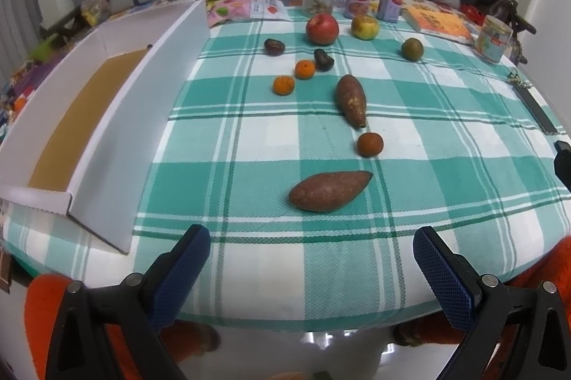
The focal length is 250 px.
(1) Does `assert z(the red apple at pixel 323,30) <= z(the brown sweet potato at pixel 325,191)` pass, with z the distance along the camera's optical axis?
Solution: No.
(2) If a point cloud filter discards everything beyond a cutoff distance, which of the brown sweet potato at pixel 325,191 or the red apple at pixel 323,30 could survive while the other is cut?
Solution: The brown sweet potato.
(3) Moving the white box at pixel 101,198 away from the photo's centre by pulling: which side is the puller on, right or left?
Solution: Left.
